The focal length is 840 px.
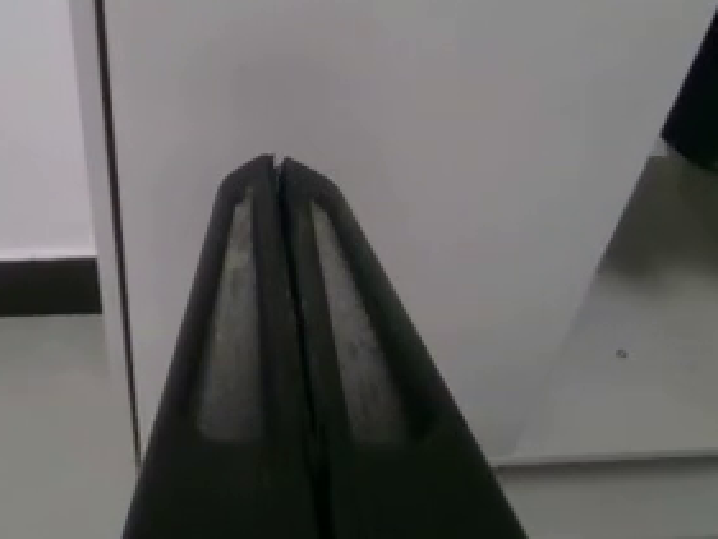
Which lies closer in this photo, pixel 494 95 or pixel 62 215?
pixel 494 95

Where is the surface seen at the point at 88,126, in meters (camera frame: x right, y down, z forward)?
(-0.099, -0.053, 0.295)

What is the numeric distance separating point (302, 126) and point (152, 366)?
15.2 cm

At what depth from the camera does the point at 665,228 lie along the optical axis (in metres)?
0.708

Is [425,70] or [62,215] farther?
[62,215]

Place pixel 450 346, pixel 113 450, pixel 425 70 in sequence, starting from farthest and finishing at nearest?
pixel 113 450
pixel 450 346
pixel 425 70

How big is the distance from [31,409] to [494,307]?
16.20 inches

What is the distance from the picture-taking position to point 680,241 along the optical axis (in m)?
0.701

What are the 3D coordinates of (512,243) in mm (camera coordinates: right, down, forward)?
(67, -12, 397)

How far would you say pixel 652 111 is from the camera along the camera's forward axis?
14.07 inches

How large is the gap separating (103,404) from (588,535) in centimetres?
37.8

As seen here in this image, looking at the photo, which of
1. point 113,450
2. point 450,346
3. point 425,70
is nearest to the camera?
point 425,70

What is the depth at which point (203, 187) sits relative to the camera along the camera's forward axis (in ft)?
1.085

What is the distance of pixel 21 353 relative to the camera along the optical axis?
2.262 feet

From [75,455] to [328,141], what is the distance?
0.421m

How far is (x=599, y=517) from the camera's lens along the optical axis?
660mm

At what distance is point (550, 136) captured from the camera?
1.165 feet

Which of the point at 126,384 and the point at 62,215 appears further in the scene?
the point at 62,215

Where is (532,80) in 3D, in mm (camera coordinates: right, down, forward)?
(64, -72, 332)

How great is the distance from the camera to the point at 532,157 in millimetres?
361

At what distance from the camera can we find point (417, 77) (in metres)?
0.318

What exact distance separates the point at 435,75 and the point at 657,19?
0.270 ft

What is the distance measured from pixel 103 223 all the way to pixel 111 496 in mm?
359
